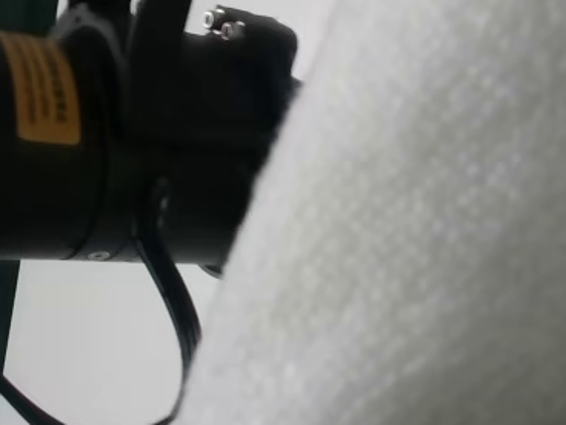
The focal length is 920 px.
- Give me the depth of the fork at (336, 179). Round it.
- Not in frame
